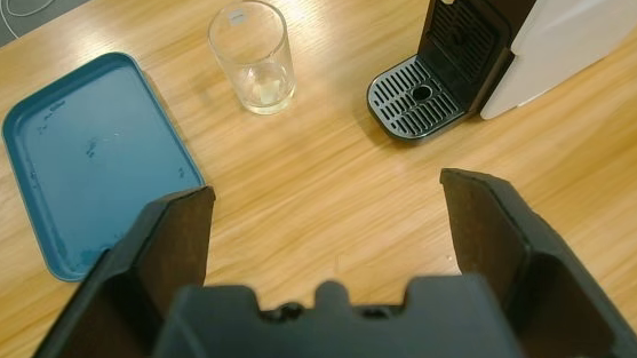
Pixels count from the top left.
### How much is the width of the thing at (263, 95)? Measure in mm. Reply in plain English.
It's about 65 mm across.

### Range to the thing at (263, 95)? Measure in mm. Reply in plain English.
The depth is 349 mm.

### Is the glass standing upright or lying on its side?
The glass is standing upright.

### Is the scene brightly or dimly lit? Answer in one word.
Brightly

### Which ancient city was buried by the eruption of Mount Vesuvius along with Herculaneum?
Pompeii

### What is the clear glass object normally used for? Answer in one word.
Drinking

